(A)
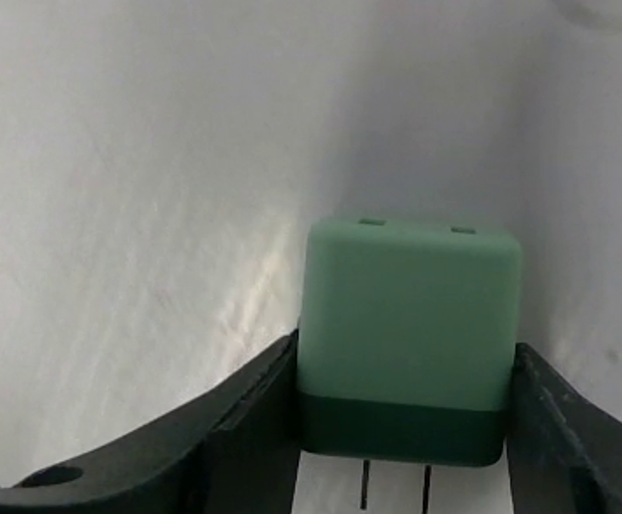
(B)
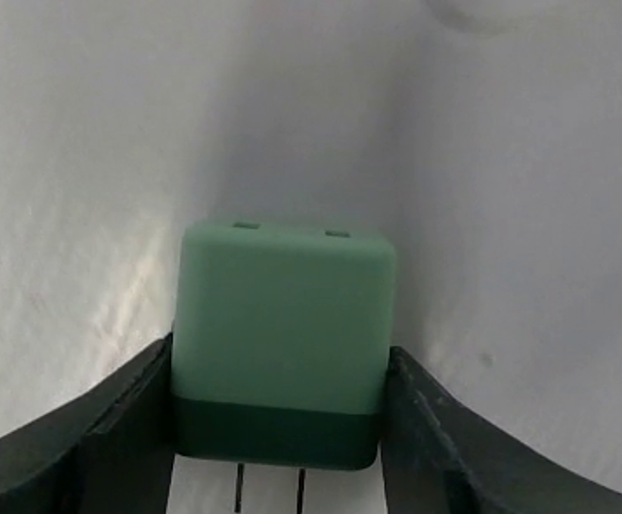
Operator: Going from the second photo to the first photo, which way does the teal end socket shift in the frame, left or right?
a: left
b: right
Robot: b: right
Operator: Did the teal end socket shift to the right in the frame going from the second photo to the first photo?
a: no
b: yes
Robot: b: yes
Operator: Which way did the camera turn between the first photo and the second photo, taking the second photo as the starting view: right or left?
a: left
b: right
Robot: a: left
